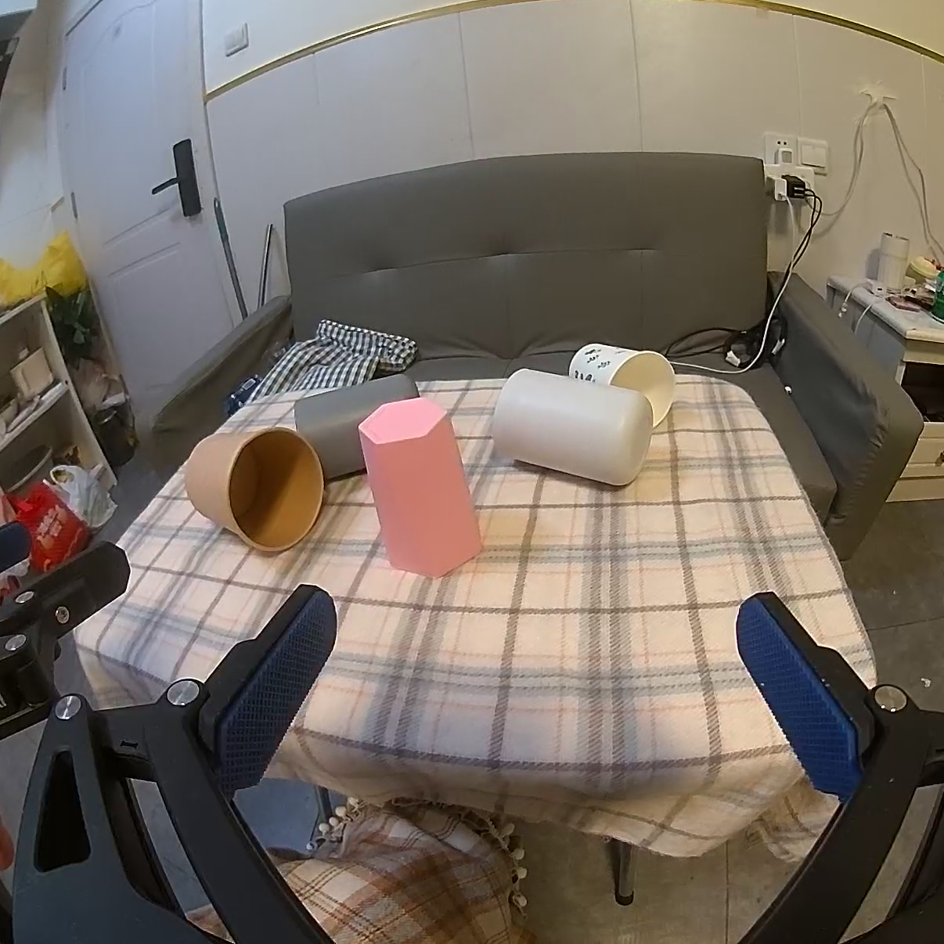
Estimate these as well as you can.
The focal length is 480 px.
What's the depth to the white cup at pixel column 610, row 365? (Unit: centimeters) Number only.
38.7
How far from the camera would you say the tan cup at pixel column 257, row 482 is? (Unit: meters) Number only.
0.364
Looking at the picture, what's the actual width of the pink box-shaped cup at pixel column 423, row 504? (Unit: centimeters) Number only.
5.4
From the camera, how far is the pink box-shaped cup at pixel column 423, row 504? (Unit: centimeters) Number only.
26.8
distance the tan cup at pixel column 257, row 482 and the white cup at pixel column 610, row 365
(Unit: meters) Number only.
0.315
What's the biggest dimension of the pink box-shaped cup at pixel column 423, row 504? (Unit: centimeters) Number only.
11.0
